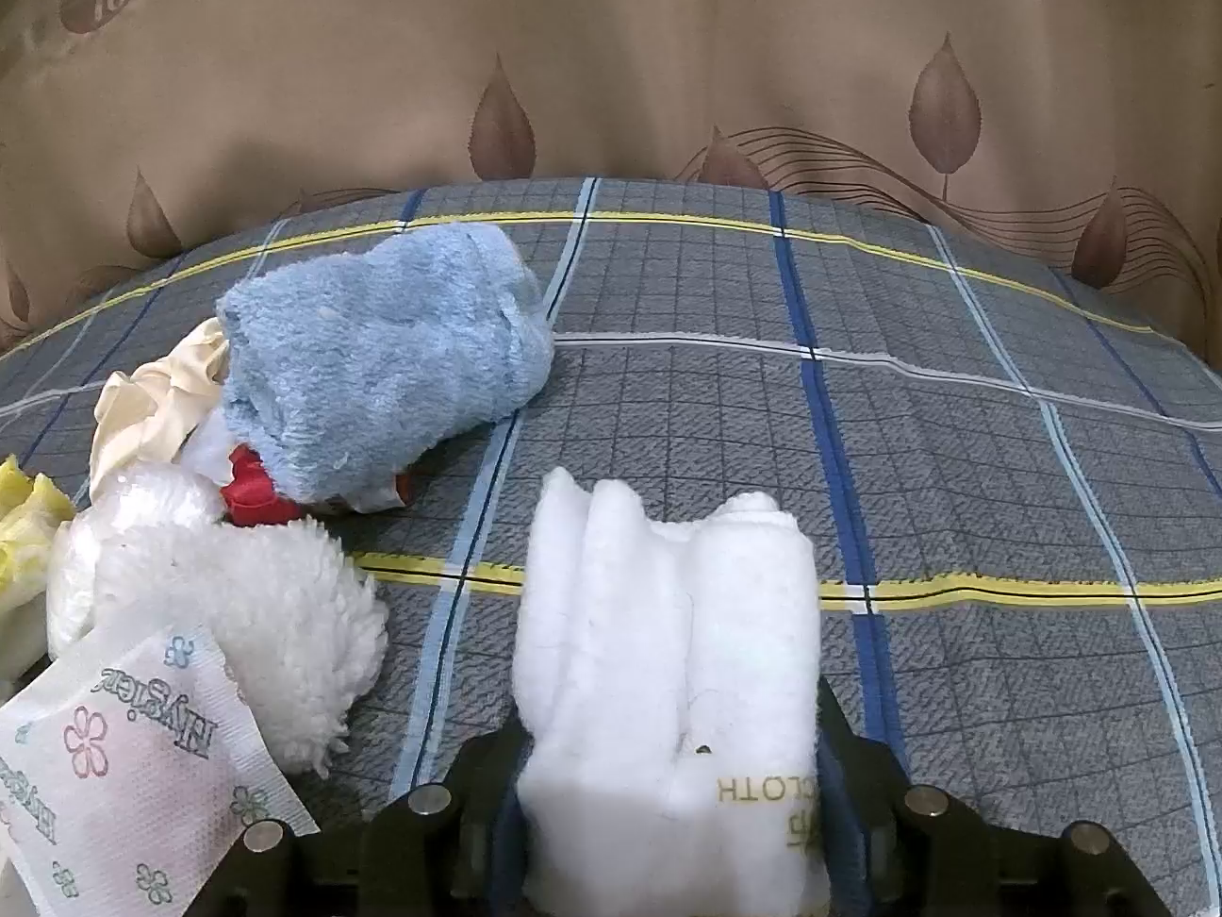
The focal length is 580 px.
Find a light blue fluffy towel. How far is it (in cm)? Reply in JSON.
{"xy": [377, 355], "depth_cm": 12.4}
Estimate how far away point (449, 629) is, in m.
0.132
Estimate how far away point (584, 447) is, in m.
0.174
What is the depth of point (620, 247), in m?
0.254
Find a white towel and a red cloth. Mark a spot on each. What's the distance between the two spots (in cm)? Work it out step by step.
White towel: at (666, 666), depth ≈ 9.7 cm
Red cloth: at (252, 495), depth ≈ 11.8 cm
Offset across the image ≈ 11.0 cm
Depth offset = 11.8 - 9.7 = 2.1 cm
Straight-line distance = sqrt(offset across the image^2 + depth offset^2) = sqrt(11.0^2 + 2.1^2) = 11.2 cm
